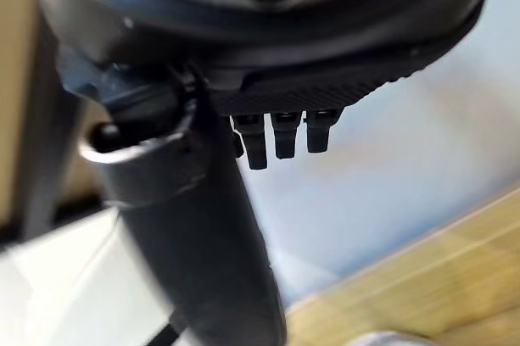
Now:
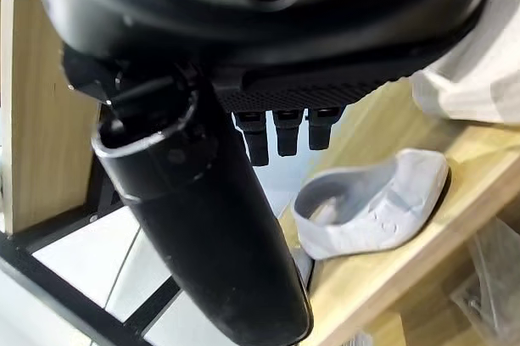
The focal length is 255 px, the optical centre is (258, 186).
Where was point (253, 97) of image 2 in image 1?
on the gripper
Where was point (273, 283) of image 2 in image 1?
on the gripper
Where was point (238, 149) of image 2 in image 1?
on the gripper
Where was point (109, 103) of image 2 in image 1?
on the gripper
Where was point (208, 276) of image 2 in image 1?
on the gripper
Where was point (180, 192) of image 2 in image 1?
on the gripper
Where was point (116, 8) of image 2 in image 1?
on the gripper
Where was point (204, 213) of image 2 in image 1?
on the gripper
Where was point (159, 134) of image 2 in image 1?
moved
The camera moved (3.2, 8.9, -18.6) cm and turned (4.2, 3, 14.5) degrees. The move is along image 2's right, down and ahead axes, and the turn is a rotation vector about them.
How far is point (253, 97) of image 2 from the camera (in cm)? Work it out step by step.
In image 1: it moves with the camera, so can't triangulate
Depth ≈ 6.4 cm
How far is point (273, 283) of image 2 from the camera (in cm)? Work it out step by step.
In image 1: it moves with the camera, so can't triangulate
Depth ≈ 7.7 cm
